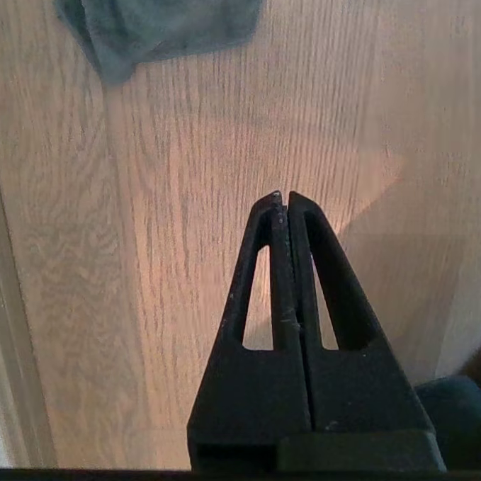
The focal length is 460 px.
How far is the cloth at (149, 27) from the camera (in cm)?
41.3
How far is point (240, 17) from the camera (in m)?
0.412
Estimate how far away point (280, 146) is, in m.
0.465
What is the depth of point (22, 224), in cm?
49.5
